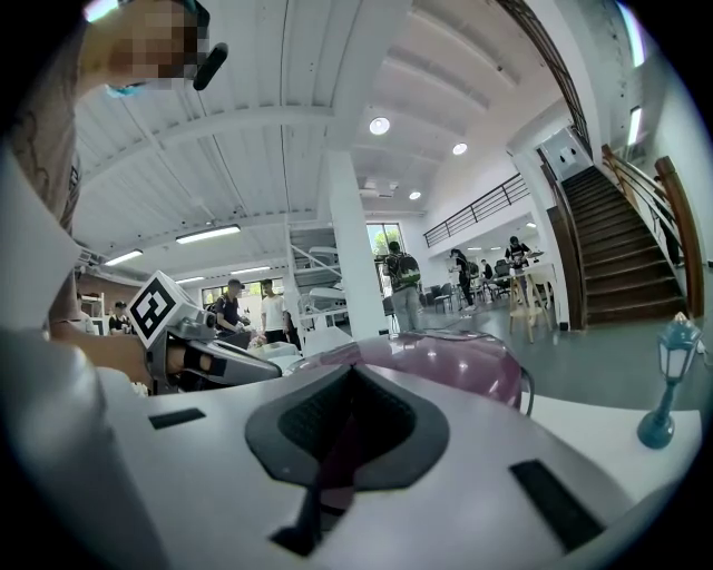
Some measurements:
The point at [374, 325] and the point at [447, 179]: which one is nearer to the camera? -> point at [374, 325]
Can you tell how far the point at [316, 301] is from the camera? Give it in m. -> 1.53
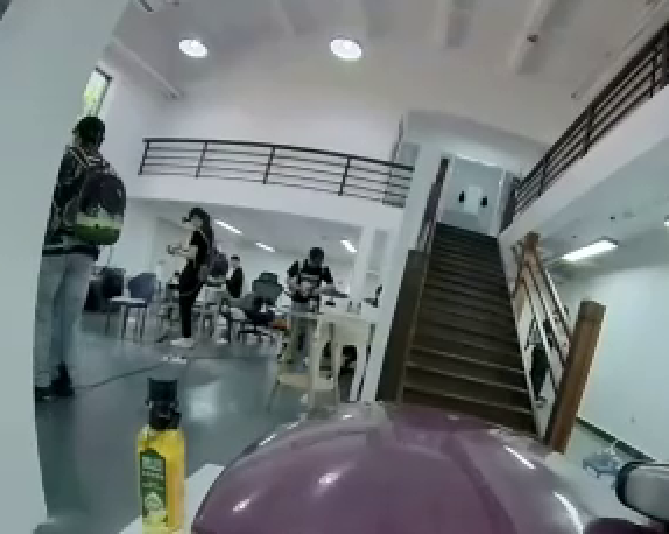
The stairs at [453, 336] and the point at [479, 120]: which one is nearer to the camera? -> stairs at [453, 336]
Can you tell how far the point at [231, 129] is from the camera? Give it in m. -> 7.49
